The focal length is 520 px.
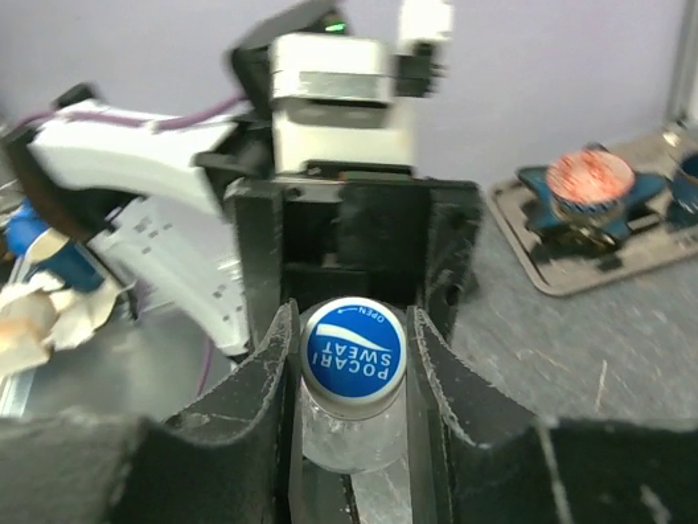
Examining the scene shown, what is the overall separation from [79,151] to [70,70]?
34.7cm

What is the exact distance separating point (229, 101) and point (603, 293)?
57.6 centimetres

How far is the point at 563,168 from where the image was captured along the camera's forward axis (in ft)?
2.529

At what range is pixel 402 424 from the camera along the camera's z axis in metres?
0.166

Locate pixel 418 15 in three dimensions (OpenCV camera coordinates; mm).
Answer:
(25, -90, 185)

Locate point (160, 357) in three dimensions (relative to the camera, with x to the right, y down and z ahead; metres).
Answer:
(-0.291, 0.148, 0.813)

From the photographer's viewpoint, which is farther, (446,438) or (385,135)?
(385,135)

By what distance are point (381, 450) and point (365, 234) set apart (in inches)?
3.82

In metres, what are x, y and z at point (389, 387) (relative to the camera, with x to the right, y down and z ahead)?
(0.011, 0.033, 0.136)

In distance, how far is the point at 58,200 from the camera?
1.503ft

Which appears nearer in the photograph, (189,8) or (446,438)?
(446,438)

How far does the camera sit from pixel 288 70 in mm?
190

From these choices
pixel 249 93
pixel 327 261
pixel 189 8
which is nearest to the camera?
pixel 327 261

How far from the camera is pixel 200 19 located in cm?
66.0

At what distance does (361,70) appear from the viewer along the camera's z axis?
0.180 m

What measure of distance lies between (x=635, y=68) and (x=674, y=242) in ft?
1.071

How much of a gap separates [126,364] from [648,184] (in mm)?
832

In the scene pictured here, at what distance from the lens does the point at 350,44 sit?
0.181 metres

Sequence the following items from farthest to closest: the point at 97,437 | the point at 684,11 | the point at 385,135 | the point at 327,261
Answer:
the point at 684,11
the point at 327,261
the point at 385,135
the point at 97,437

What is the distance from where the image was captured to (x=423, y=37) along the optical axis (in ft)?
0.602

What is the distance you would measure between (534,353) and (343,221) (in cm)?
49.3

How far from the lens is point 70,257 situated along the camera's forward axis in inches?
34.66

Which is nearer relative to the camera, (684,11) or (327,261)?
(327,261)
